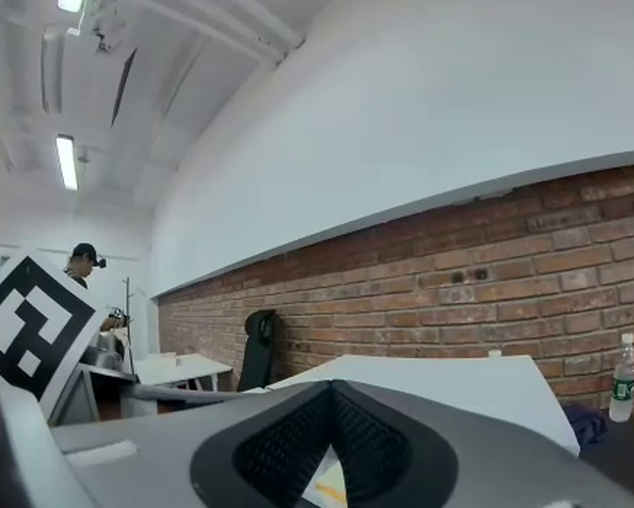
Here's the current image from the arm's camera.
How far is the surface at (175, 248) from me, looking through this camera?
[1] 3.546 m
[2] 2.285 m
2
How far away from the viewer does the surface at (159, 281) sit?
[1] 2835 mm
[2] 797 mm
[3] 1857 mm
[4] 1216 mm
1
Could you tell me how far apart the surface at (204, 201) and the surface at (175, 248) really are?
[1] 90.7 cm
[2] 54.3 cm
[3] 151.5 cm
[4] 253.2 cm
1
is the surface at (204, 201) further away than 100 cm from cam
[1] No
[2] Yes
2
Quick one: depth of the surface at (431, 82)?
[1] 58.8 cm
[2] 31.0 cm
1
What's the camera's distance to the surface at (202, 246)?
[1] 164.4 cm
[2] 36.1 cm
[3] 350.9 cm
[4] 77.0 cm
1
